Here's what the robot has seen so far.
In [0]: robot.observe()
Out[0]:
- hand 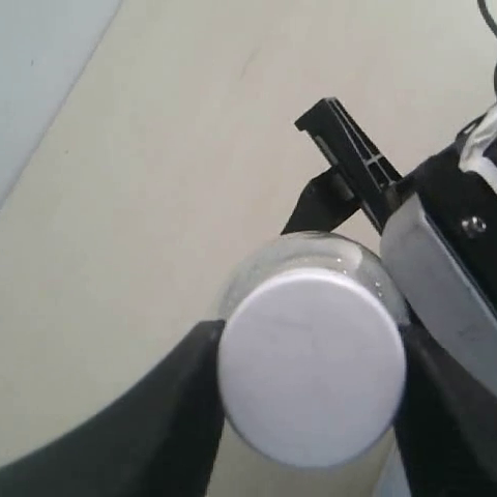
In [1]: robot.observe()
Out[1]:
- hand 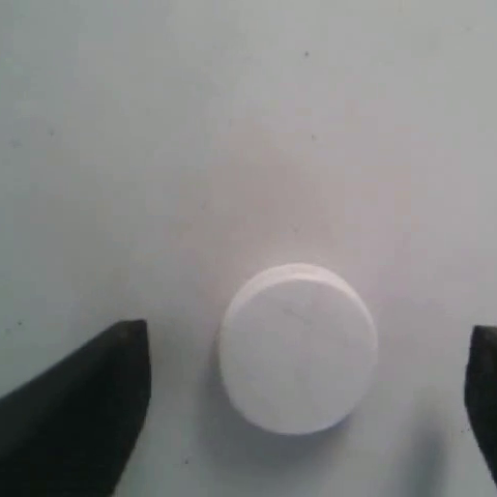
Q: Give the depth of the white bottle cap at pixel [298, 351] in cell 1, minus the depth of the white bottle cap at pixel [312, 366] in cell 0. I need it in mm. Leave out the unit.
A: 27
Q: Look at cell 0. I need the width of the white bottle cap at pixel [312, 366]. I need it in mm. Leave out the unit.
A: 35
